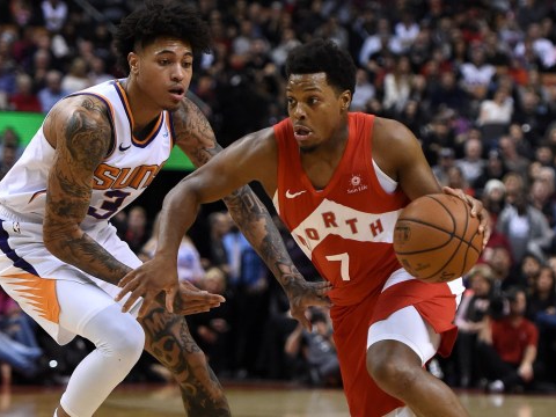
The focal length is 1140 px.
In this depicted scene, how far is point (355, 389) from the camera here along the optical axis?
5.17 metres

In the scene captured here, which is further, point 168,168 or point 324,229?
point 168,168

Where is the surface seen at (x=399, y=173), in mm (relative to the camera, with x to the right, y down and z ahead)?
(536, -157, 5018)

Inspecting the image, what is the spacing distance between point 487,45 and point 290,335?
718 cm

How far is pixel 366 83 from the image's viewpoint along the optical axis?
1652 centimetres

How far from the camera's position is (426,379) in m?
4.59

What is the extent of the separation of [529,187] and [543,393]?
3.43 m

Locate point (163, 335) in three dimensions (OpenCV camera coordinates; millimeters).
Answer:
(-536, 596, 5358)

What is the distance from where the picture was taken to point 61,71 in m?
15.7

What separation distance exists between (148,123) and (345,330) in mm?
1421

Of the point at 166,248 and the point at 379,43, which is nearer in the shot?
the point at 166,248

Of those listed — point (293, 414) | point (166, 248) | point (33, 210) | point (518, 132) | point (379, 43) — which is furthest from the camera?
point (379, 43)

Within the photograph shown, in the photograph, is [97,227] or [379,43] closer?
[97,227]

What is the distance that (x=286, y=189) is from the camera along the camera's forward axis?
16.9ft

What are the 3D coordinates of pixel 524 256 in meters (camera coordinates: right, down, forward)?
(2.63, 0.51, 12.06)

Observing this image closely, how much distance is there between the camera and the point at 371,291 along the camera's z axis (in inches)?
204

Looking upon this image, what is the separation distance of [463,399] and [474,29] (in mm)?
9764

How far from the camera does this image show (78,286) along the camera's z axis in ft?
17.6

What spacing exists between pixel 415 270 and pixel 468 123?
1115 cm

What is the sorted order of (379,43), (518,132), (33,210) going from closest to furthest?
(33,210), (518,132), (379,43)

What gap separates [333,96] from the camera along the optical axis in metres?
5.03

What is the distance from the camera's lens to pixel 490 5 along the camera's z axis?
64.8 feet

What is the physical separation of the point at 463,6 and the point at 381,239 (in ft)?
49.7
